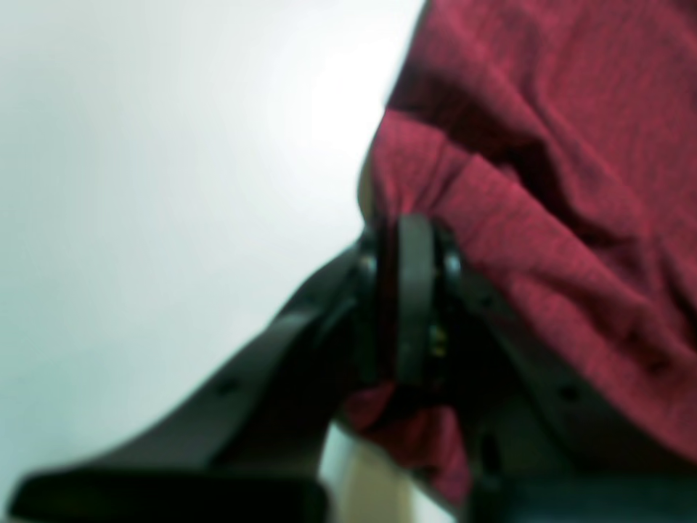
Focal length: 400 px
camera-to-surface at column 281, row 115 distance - 129 millimeters
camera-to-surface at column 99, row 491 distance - 42 millimeters
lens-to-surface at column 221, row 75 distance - 126 millimeters
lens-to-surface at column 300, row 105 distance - 130 millimeters
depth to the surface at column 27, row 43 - 119 millimeters
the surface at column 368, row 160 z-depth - 129 millimeters
